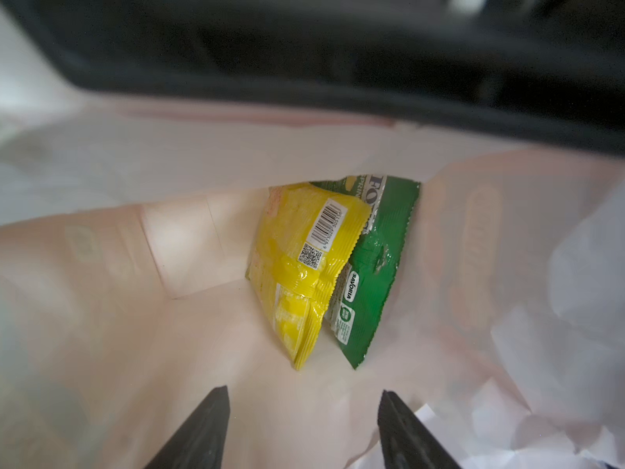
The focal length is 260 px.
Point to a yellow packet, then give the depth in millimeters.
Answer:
[302,260], 192 millimeters

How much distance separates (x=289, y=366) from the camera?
192mm

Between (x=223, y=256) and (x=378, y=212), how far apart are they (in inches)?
6.89

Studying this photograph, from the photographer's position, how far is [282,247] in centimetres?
20.8

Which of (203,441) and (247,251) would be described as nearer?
(203,441)

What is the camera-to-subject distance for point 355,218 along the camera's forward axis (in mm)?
186

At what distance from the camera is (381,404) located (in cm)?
8.7

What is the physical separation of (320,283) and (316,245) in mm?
25

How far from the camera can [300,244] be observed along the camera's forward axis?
195 millimetres

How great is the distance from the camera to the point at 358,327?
186 mm

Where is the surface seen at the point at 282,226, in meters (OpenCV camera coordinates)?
(-0.026, -0.005, 0.217)

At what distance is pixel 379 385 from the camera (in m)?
0.17

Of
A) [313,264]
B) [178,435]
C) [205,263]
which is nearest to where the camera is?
[178,435]

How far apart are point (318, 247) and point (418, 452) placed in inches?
5.30

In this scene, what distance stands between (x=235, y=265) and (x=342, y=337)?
0.481 feet

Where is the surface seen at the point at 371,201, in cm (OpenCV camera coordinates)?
(4.1, -2.1, 19.0)

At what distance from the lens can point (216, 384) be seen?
0.18 metres

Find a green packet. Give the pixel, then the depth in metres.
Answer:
(370,276), 0.184 metres

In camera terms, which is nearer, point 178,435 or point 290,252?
point 178,435
